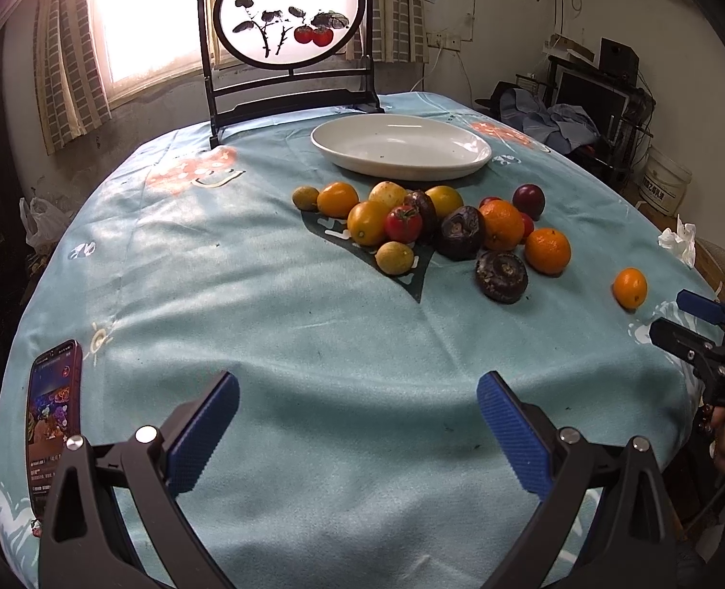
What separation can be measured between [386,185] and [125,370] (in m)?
0.268

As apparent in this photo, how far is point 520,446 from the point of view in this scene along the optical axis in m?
0.071

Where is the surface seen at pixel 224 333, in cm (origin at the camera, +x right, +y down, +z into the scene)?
(-9.4, 2.7, 18.4)

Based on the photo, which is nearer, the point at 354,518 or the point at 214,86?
the point at 354,518

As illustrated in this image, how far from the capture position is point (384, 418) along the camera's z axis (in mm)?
141

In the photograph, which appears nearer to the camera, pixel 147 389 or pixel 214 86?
pixel 147 389

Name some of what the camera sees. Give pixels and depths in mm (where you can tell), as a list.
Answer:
- bucket (667, 182)
- framed round screen (286, 57): 437 mm
- empty white plate (401, 146): 407 mm
- phone (53, 417)

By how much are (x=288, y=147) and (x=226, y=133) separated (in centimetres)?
22.5

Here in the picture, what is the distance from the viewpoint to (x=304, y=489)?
119 millimetres

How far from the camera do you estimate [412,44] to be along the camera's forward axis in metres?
0.829

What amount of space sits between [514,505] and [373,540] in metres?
0.071

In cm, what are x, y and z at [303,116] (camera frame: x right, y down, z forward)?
(-12.7, -38.6, 54.9)

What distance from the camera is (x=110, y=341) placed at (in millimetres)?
168

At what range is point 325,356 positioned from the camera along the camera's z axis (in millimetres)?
176

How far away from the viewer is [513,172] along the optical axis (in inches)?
13.79

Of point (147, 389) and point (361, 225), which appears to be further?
point (361, 225)

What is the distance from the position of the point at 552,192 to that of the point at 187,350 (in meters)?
0.436

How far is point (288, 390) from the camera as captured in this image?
15.5 cm
